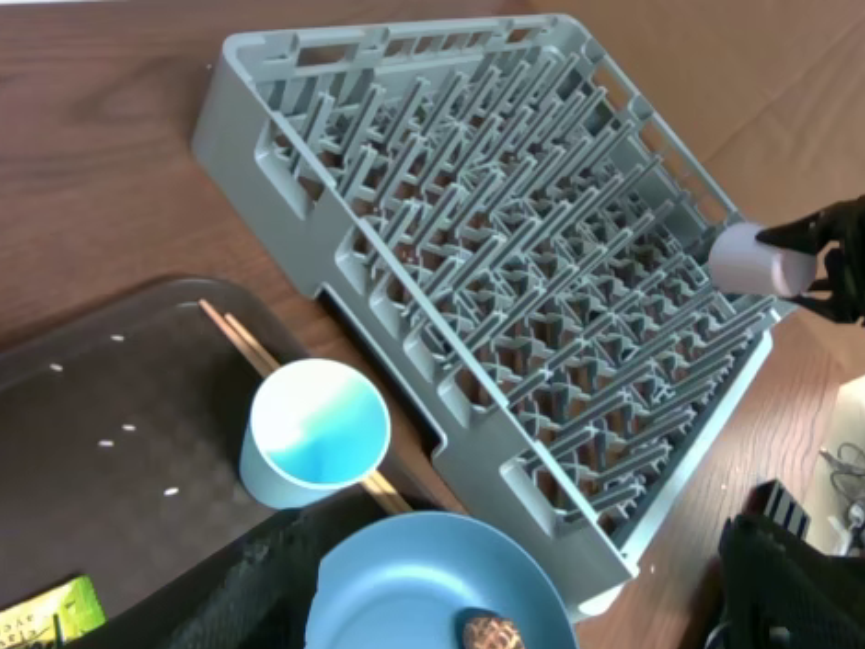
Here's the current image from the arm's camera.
Direction in the image for moving the light-blue cup to the plate at (429, 570)? Answer up or down.

Down

Answer left or right: which side of the hand is the light-blue cup on in the photo?

Left

Right or left — which way should the gripper go to line up with the plate at (429, 570)?

Left

